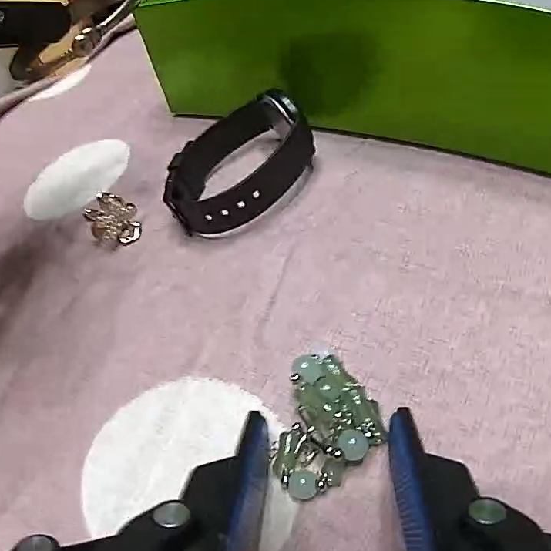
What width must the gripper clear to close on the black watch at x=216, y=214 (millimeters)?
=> About 65 mm
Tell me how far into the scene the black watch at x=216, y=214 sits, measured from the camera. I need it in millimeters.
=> About 175 mm
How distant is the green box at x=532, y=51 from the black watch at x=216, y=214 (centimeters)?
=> About 13.4 cm
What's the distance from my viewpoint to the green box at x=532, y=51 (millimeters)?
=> About 143 mm
